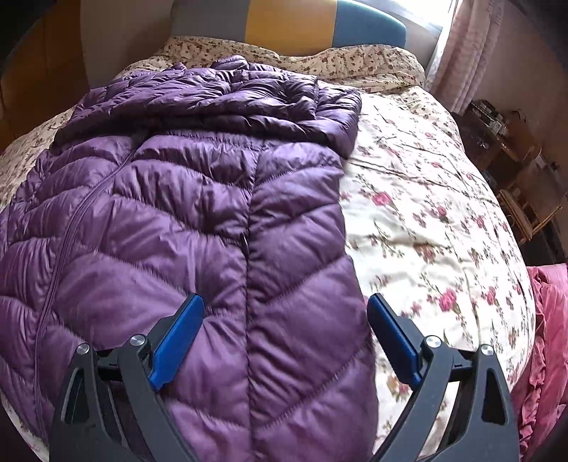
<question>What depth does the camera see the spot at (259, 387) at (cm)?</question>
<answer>8.5cm</answer>
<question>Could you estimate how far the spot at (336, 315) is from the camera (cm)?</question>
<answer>11.3cm</answer>
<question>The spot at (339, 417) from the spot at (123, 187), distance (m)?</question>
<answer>0.216m</answer>
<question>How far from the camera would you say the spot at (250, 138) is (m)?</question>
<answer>0.208m</answer>
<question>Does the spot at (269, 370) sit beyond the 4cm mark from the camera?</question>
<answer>yes</answer>
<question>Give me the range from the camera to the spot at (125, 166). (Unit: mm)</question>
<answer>158mm</answer>
